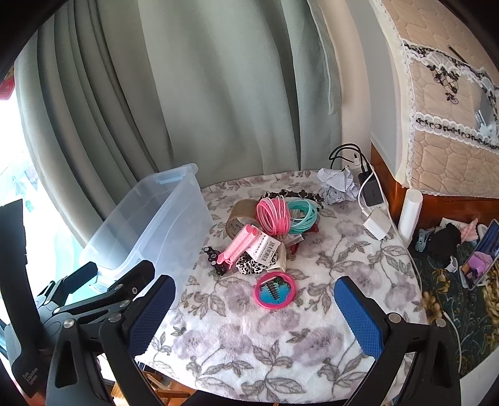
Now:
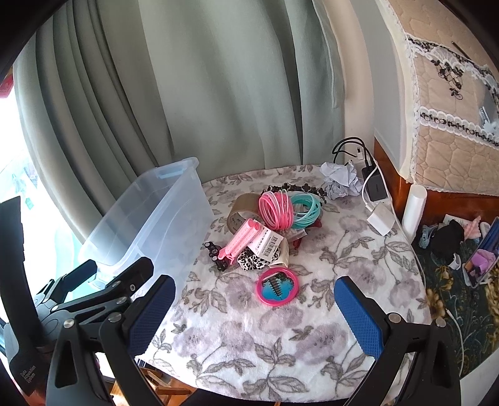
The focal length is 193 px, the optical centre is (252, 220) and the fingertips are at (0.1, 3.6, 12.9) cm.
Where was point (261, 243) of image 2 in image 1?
[259, 248]
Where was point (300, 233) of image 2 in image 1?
[297, 238]
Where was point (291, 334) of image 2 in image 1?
[288, 337]
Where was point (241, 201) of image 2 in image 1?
[239, 207]
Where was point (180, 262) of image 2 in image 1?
[180, 265]
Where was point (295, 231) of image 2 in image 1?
[292, 237]
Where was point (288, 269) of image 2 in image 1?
[285, 273]
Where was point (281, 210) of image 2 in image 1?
[279, 215]
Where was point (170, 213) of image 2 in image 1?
[170, 218]
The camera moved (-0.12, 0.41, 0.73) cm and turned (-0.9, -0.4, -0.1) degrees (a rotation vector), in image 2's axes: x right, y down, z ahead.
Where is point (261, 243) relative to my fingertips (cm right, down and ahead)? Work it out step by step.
In image 1: (259, 248)
Lens distortion: small
Corrected for the turn = (259, 248) rotated by (0.9, 0.4, 0.1) degrees = (260, 245)
Disparity in y = 245 - 243 = 2 px, too small to triangulate
Depth ≈ 29.5 cm
Right of the camera = (x - centre x) * depth / focal length = (261 - 252) * 29.5 / 193 = 1.4 cm
Down from the camera = (y - centre y) * depth / focal length = (243 - 220) * 29.5 / 193 = 3.5 cm
From the fingertips = (right, down, depth) - fingertips = (1.4, 3.5, 29.5) - (0.1, 3.6, 12.9) = (1.3, -0.1, 16.6) cm
Between the fingers? no
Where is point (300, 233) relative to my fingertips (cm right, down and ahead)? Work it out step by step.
In image 1: (297, 238)
Lens distortion: small
Corrected for the turn = (297, 238) rotated by (0.9, 0.4, 0.1) degrees = (298, 235)
Disparity in x = 298 - 300 = -2 px, too small to triangulate
Depth ≈ 31.8 cm
Right of the camera = (x - centre x) * depth / focal length = (300 - 252) * 31.8 / 193 = 7.9 cm
Down from the camera = (y - centre y) * depth / focal length = (233 - 220) * 31.8 / 193 = 2.1 cm
From the fingertips = (right, down, depth) - fingertips = (7.9, 2.1, 31.8) - (0.1, 3.6, 12.9) = (7.8, -1.5, 18.9) cm
Between the fingers? no
